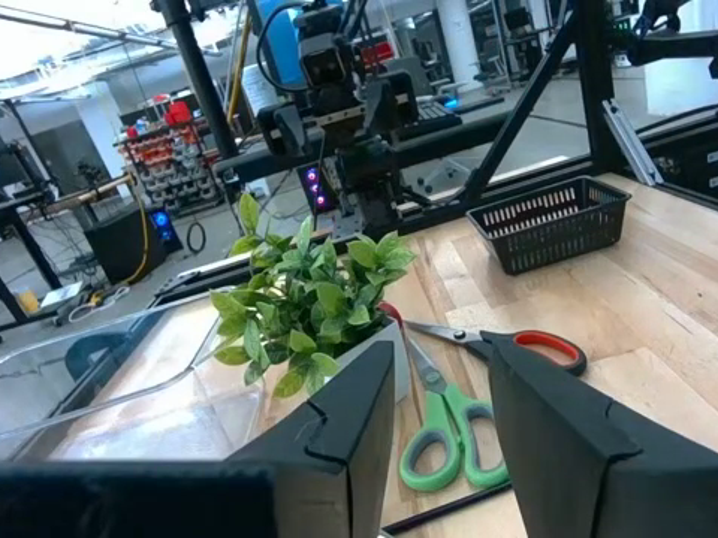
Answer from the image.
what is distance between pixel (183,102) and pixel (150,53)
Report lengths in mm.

approx. 482 mm

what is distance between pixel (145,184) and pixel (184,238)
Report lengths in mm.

approx. 640 mm

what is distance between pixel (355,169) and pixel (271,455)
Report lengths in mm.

approx. 668 mm

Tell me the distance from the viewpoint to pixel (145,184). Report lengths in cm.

approx. 496.8 cm

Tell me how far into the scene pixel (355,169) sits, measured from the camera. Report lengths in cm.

approx. 70.7 cm

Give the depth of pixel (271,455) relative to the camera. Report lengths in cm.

approx. 6.0 cm

